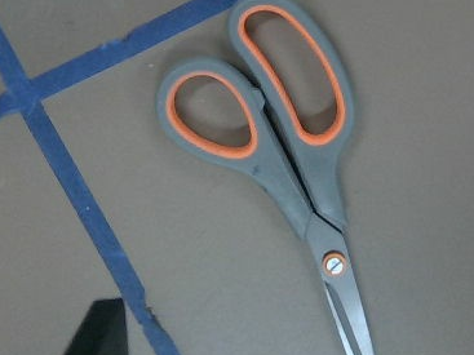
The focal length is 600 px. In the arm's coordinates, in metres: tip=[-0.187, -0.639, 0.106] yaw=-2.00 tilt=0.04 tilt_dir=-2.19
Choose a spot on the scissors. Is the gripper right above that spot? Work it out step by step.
Scissors: pixel (291, 160)
Going straight down, the gripper lands at: (280, 199)
Error right in the picture ≈ 0.006 m
Error up in the picture ≈ 0.017 m
Picture right, in the arm's axes = (cos(yaw), sin(yaw)) = (cos(-2.00), sin(-2.00)) = (-0.416, -0.909)
Picture up, in the arm's axes = (-sin(yaw), cos(yaw)) = (0.909, -0.416)
Move = error right * picture right + error up * picture up = 0.006 * (-0.416, -0.909) + 0.017 * (0.909, -0.416) = (0.013, -0.013) m
Goal = tip + move = (-0.187, -0.639) + (0.013, -0.013) = (-0.174, -0.652) m
Length of the move = sqrt(0.013^2 + (-0.013)^2) = 0.018 m
Lined up (within 0.02 m)? 0.018 < 0.02, so yes
